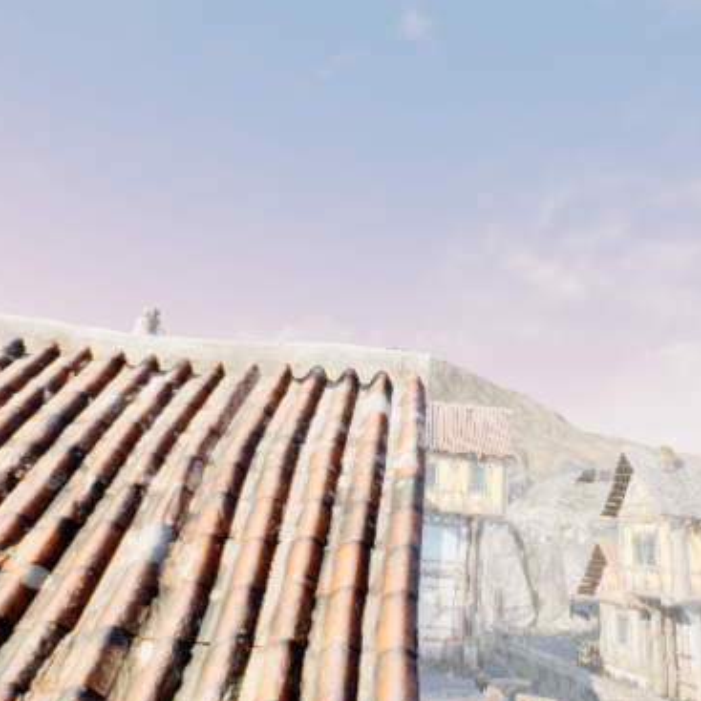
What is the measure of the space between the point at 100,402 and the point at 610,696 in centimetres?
2764

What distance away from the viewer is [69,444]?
2.82 m

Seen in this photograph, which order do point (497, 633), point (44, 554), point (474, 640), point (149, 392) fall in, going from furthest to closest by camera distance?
point (497, 633), point (474, 640), point (149, 392), point (44, 554)

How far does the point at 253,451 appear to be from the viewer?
2901 mm

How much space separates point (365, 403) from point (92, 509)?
4.48 ft

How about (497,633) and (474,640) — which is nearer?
(474,640)

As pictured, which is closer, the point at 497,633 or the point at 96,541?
the point at 96,541

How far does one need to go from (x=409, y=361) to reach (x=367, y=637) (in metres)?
1.77

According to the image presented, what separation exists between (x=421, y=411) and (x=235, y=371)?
3.59 ft

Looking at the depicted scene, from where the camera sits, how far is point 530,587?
6165 cm

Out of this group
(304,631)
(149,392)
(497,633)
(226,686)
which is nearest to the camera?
(226,686)

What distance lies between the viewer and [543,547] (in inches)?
2532

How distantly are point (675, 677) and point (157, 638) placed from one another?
29.7m

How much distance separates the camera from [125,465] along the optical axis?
2.79 metres

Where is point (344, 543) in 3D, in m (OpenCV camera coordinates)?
(-0.01, 0.74, 2.36)

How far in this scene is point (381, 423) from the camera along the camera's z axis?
307 centimetres

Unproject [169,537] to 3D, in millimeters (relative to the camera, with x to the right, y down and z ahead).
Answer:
(-656, 697, 2376)

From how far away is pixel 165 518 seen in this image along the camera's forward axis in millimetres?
2425

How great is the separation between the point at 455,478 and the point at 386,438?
29418 mm

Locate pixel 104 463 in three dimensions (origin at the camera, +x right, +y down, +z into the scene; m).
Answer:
(-1.01, 0.48, 2.71)

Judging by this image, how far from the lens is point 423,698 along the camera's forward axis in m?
22.4

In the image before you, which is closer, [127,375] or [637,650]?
[127,375]

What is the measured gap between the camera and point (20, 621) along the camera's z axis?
6.84 feet
